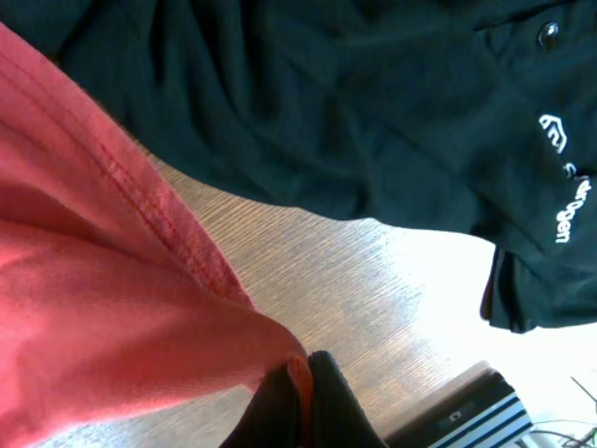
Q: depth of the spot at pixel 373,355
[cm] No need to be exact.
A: 29 centimetres
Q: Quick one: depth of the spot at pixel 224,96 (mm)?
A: 180 millimetres
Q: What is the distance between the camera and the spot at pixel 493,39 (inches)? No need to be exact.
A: 8 inches
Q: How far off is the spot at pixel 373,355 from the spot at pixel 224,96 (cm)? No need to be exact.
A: 20 centimetres
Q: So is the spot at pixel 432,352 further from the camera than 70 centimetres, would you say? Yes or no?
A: no
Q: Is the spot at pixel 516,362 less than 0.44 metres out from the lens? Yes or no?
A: yes
